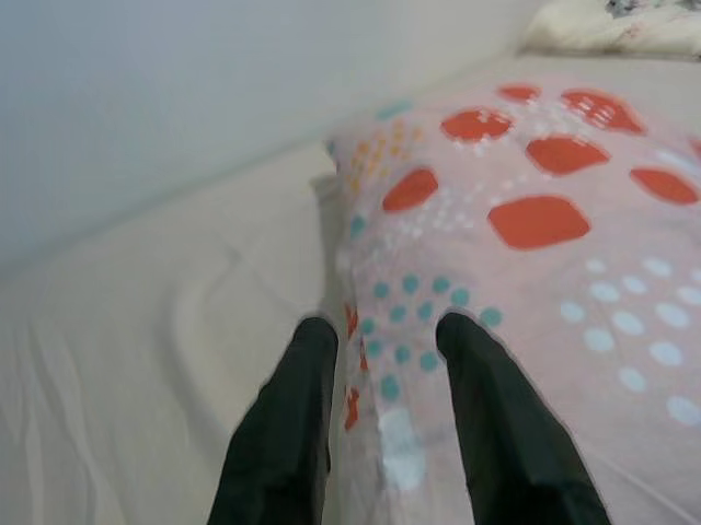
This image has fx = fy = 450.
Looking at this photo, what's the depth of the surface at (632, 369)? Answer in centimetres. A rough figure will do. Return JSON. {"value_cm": 22}
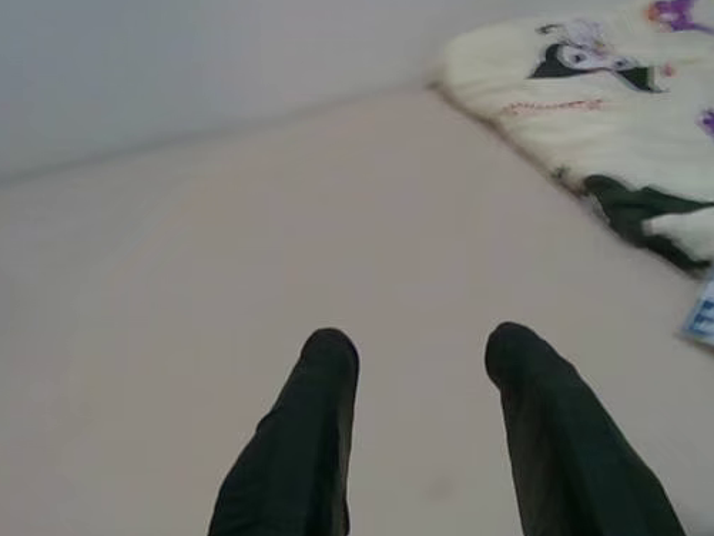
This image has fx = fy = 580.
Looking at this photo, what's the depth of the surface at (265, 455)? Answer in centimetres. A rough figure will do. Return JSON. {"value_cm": 7}
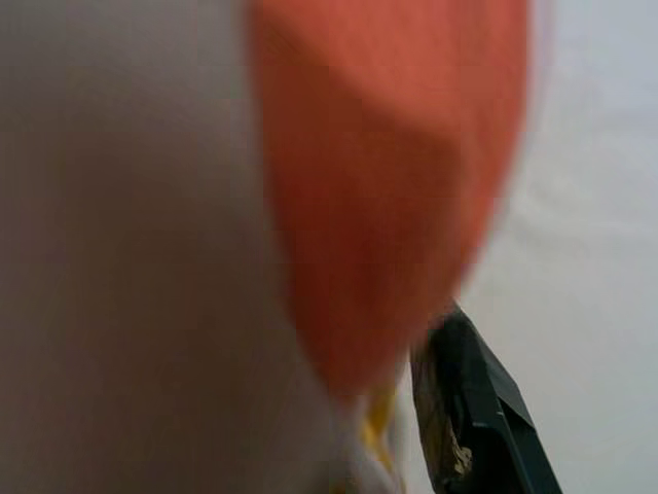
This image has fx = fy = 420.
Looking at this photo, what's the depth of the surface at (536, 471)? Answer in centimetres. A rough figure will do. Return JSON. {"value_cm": 6}
